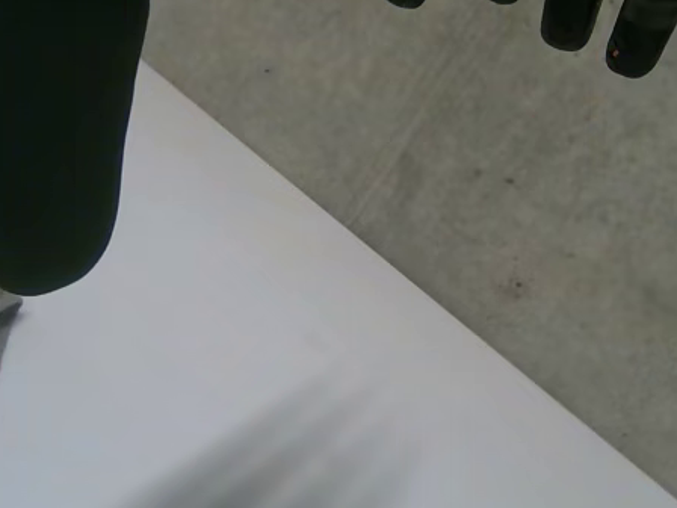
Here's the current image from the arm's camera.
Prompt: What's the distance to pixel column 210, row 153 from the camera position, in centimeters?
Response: About 72 cm

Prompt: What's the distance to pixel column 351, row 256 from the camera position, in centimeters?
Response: About 69 cm

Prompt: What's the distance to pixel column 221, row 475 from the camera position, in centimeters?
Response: About 35 cm

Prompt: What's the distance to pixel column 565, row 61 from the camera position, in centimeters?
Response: About 61 cm

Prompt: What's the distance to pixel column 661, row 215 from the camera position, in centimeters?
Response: About 59 cm

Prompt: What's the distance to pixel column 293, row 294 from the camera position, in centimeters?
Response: About 55 cm

